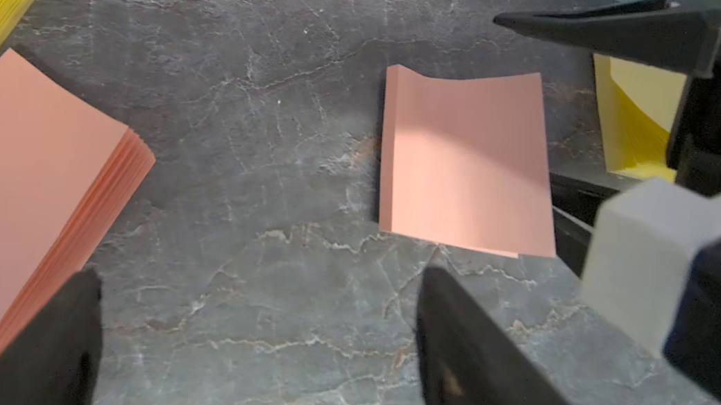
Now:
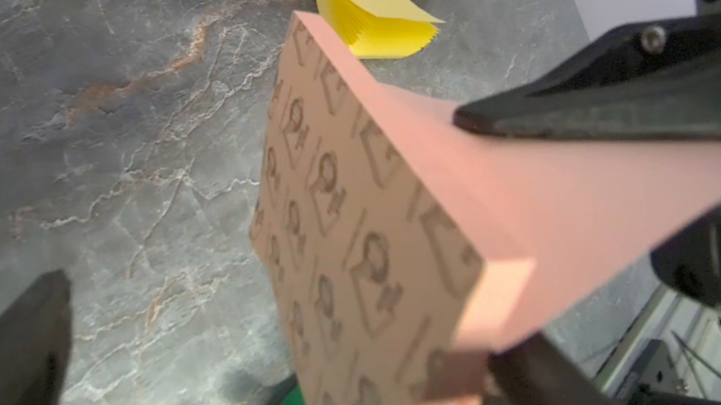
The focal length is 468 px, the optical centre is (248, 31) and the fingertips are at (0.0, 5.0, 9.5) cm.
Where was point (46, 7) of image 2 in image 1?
[348, 63]
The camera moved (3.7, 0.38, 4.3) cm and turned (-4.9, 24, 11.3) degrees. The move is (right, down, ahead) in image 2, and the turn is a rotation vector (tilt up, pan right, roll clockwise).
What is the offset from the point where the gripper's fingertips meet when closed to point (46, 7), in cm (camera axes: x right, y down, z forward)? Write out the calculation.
Same point in image 1: (348, 63)
Lens distortion: small
With the camera's turn undone = (348, 63) rotated by (4.9, -24, -11.3) degrees = (151, 22)
Shift in x = 151 - 46 = 105 px
Pixels from centre = 151 - 248 = -97 px
Depth = (focal length × move right - pixels from centre × move ahead) / shift = (468 × 3.7 - (-97) × 4.3) / 105 = (1731.6 - (-417.1)) / 105 = 2148.7 / 105 = 20.5 cm
Right of the camera = (x - centre x) × depth / focal length = (46 - 248) × 20.5 / 468 = -8.8 cm
Down from the camera = (y - centre y) × depth / focal length = (7 - 31) × 20.5 / 468 = -1.1 cm
Offset = (right, down, depth) - fingertips = (-8.8, -1.1, 20.5) - (0.0, 5.0, 9.5) = (-8.8, -6.1, 11.0) cm
Would the fingertips close on that exact spot? no
